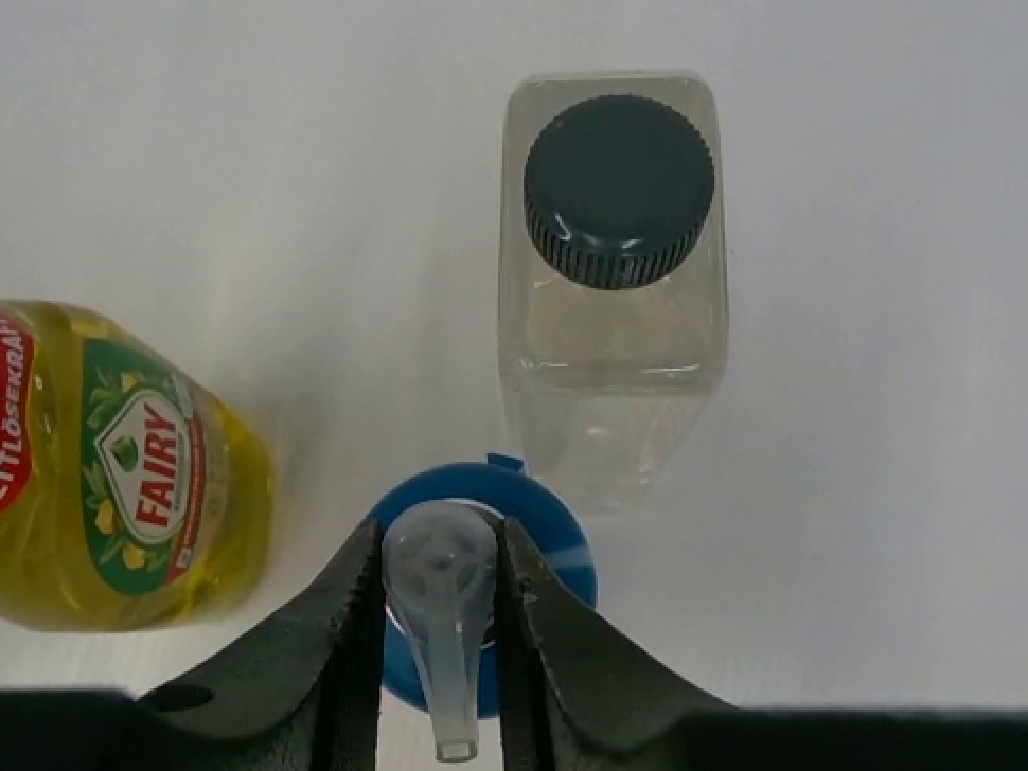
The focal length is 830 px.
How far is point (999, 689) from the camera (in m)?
0.286
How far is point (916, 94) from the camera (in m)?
0.347
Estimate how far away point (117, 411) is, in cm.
22.6
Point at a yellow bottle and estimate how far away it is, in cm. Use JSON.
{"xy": [22, 447], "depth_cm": 18.0}
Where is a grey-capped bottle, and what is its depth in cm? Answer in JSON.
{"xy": [615, 320], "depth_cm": 16.2}
